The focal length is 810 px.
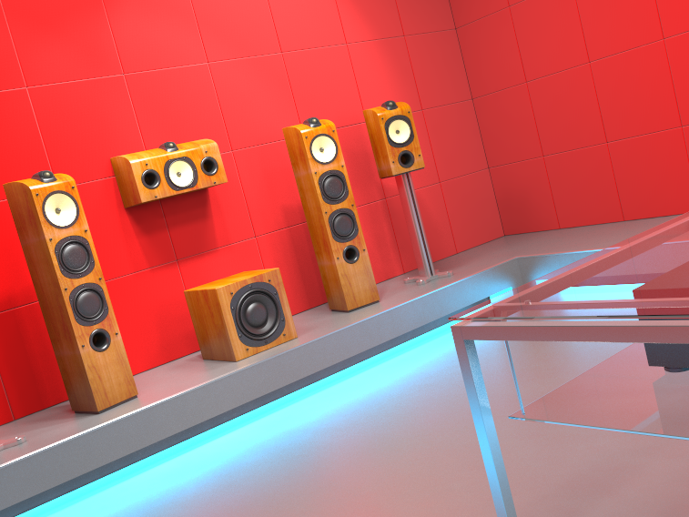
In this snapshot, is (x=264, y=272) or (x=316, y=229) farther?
(x=316, y=229)

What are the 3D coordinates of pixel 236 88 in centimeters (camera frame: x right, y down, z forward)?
(-61, -96, 458)

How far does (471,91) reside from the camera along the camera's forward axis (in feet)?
18.7

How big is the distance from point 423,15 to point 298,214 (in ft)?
5.78

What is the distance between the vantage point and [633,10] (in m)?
4.60

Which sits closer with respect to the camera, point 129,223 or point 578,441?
point 578,441

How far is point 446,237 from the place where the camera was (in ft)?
17.9

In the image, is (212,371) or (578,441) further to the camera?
(212,371)

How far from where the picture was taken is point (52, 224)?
3.38 metres

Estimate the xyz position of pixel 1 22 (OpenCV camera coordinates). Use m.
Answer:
(-1.62, -1.12, 3.86)

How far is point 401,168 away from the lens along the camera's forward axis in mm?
4566

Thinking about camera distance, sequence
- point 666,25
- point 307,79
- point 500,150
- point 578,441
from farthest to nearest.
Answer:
point 500,150 > point 307,79 > point 666,25 > point 578,441

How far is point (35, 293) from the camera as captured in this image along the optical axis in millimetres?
3864

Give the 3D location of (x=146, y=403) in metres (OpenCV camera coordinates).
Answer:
(-0.83, 0.61, 3.40)

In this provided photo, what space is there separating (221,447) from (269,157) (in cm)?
190

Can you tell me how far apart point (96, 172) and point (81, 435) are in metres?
1.47

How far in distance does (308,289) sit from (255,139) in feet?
3.04

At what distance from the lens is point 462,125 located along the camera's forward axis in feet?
18.5

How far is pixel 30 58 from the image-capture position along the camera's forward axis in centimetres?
393

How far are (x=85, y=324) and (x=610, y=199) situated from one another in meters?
3.27

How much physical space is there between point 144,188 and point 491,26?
8.93 feet

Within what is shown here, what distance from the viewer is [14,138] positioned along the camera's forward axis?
3.86 m

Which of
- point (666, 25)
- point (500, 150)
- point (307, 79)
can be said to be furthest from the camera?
point (500, 150)
